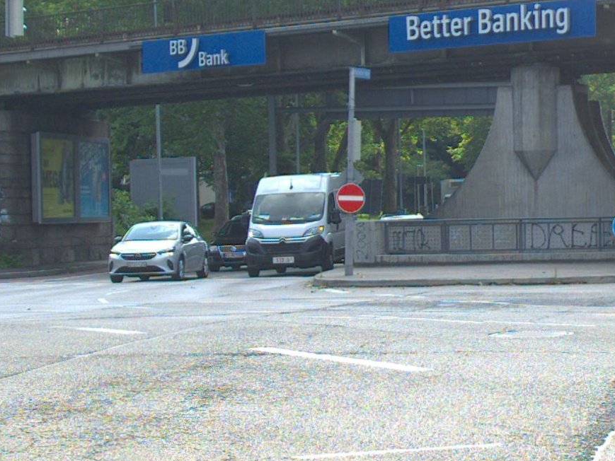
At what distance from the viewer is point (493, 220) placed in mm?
56146

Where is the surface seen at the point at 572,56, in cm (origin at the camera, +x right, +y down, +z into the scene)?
(677, -441, 6185)

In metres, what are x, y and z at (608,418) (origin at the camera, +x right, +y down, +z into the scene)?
(2.02, 1.25, 16.16)

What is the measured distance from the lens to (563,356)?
2094cm

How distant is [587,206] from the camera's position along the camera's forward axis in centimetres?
5943

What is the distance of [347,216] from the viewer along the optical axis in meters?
59.5

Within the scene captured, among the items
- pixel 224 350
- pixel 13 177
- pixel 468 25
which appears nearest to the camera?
pixel 224 350

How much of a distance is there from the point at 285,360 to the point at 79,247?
57480 mm

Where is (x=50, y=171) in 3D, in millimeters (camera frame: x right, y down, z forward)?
(-7898, -1817, 75017)

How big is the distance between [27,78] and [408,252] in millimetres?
21861

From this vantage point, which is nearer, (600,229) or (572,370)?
(572,370)

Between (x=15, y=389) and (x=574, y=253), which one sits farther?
(x=574, y=253)

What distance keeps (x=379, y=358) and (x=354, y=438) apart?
5.71m

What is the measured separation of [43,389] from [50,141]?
56870mm

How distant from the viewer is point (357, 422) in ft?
52.4

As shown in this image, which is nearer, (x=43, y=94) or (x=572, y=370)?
(x=572, y=370)

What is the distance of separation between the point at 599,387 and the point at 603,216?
4171cm

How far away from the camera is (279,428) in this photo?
15635mm

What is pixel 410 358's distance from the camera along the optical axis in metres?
20.8

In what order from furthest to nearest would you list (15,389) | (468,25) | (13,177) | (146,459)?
1. (13,177)
2. (468,25)
3. (15,389)
4. (146,459)

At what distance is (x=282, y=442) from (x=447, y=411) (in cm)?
204

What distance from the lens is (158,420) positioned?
16231 mm

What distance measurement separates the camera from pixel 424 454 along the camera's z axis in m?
14.3
